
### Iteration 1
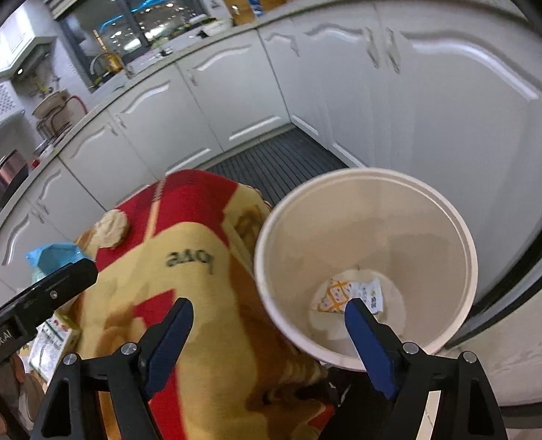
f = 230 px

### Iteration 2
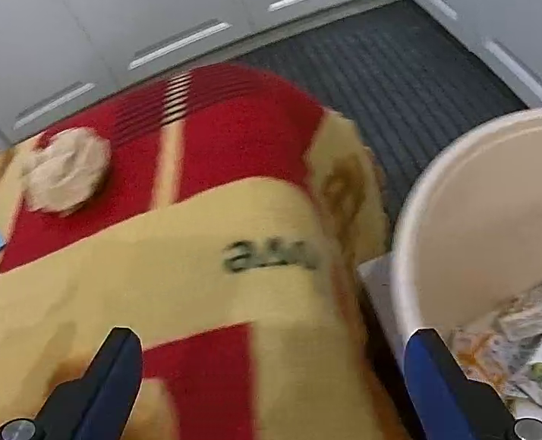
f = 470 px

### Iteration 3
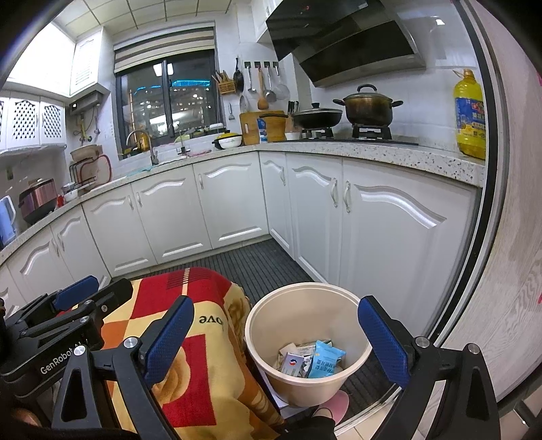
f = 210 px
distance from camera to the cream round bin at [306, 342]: 56.4 centimetres
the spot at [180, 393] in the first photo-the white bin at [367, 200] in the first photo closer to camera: the spot at [180, 393] in the first photo
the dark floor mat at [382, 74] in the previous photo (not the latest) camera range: 109.6 centimetres
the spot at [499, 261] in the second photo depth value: 38.4 centimetres
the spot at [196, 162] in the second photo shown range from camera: 26.6 centimetres
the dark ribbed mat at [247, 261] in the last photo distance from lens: 144.5 centimetres
